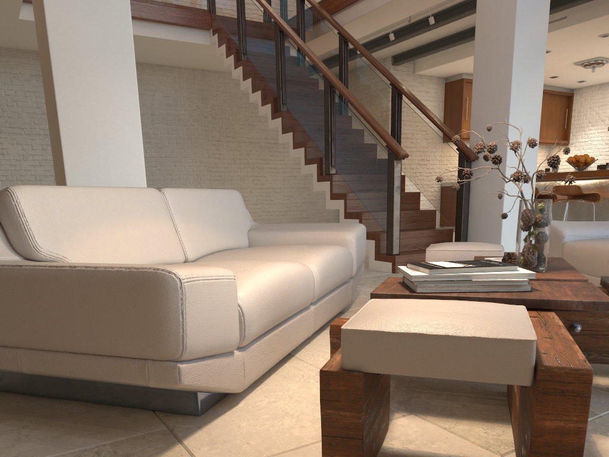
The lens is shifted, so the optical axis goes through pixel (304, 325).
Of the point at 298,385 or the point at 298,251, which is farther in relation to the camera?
the point at 298,251

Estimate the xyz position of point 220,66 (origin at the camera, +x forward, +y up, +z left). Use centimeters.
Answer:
(871, 434, 140)

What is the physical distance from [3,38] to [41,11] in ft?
17.8

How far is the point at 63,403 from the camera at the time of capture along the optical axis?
183cm

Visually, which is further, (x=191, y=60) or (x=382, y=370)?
(x=191, y=60)

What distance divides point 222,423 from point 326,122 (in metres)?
4.43

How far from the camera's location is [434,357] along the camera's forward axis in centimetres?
109

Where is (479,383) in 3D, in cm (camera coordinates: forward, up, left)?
(194, -22, -65)

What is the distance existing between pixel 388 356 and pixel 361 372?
0.23 feet

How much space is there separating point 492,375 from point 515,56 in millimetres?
4495

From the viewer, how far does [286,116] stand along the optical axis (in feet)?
19.9

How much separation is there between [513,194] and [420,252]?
3.29 feet

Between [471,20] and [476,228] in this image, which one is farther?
[471,20]

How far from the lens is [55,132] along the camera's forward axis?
9.78ft

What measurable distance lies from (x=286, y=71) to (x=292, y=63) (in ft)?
0.50

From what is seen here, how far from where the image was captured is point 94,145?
9.64 feet

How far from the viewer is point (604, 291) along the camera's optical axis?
6.78ft

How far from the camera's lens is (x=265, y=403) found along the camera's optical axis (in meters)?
1.80

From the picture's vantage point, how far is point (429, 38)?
26.2 feet

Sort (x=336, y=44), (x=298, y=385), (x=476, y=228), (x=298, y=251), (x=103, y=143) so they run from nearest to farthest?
(x=298, y=385) < (x=298, y=251) < (x=103, y=143) < (x=476, y=228) < (x=336, y=44)

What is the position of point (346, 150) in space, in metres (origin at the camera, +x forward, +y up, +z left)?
(5.19, 1.74, -0.42)

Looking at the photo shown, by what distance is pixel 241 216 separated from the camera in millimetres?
3276

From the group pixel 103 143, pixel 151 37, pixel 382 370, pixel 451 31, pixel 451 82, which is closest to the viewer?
pixel 382 370
